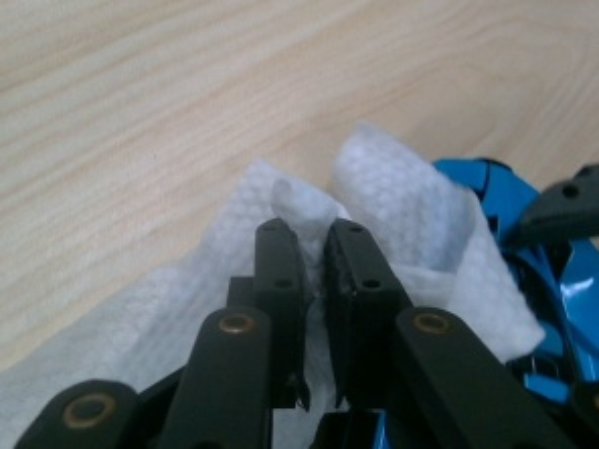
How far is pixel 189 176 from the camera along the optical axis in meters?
0.116

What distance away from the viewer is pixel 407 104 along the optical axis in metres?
0.146

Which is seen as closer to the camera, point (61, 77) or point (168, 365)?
point (168, 365)

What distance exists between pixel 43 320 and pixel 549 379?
109 millimetres

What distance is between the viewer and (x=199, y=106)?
0.400ft

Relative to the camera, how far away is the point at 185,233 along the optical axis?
0.358 ft

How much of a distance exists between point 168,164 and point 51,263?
0.125 ft

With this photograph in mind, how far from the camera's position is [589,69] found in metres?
0.180

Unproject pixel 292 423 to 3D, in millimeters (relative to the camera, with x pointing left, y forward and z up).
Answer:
(2, 85, -39)

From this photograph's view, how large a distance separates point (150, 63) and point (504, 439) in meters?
0.118

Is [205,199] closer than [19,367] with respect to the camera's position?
No

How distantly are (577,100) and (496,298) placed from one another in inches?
4.80

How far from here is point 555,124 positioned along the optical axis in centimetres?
16.6

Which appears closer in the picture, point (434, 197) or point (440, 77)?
point (434, 197)

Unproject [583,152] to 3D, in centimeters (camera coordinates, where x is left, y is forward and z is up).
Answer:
(-10.3, 16.8, 2.6)

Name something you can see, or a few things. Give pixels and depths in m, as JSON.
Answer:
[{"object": "car", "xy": [577, 288], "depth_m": 0.119}]

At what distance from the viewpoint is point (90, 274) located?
102 millimetres

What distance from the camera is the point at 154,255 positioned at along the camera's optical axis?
0.351ft
